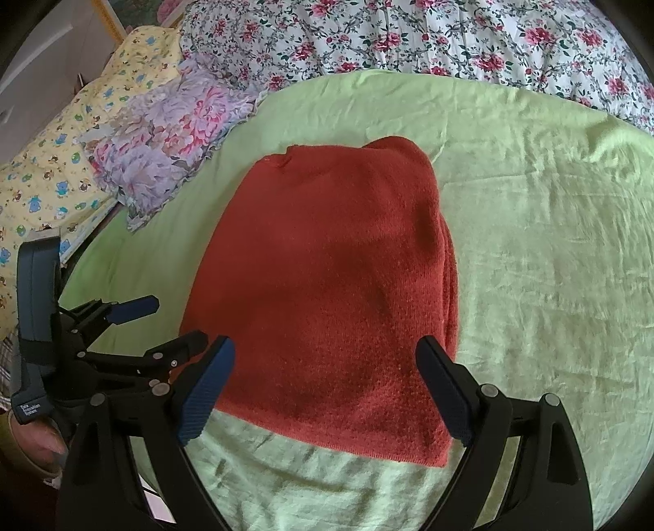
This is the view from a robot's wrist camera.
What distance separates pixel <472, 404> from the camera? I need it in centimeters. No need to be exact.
Its depth is about 6 centimeters.
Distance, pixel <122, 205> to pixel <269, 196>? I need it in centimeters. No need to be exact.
approx 45 centimeters
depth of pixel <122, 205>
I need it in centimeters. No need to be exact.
Roughly 43 centimeters from the viewpoint.
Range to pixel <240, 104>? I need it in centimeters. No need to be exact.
43 centimeters.
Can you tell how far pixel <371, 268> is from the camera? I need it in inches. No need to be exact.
It's roughly 7 inches from the lens.
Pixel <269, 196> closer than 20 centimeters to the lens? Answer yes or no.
no
